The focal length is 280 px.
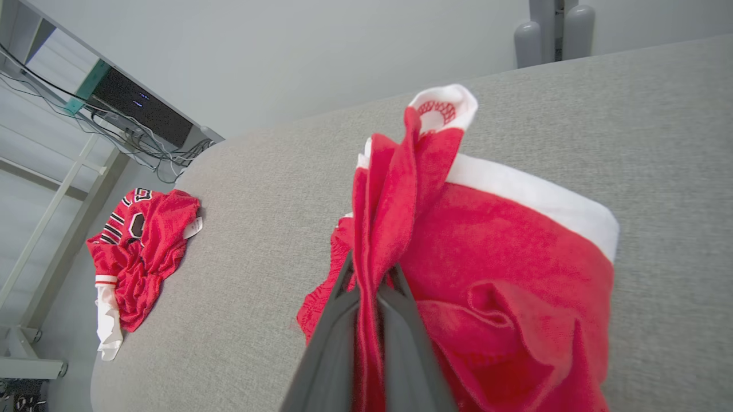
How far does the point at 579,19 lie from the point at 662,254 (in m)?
0.415

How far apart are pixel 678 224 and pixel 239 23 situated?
0.702 meters

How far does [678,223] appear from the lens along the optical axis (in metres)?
0.168

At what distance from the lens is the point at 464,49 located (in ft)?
1.614

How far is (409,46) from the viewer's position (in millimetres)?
511

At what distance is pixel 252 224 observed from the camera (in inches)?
13.82

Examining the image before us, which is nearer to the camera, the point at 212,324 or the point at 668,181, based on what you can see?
the point at 668,181

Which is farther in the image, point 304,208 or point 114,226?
point 114,226

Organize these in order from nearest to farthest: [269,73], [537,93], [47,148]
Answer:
[537,93]
[269,73]
[47,148]

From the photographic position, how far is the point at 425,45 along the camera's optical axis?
19.83 inches

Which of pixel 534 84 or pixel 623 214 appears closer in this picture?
pixel 623 214

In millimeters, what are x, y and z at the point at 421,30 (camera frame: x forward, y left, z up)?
(479, -96, 298)

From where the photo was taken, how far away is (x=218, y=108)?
835mm

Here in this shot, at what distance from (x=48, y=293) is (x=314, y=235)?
254.5cm

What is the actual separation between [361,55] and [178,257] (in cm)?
47.6

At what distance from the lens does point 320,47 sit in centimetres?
56.1

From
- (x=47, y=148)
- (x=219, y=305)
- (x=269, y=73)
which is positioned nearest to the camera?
(x=219, y=305)

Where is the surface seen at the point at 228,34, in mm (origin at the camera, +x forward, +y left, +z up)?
(587, 288, 359)

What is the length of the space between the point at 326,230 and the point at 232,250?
137mm

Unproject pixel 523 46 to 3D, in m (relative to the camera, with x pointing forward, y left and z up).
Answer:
(0.462, -0.264, 0.262)

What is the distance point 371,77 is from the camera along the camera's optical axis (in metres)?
0.596

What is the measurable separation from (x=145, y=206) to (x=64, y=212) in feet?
6.974

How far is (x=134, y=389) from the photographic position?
1.027 ft
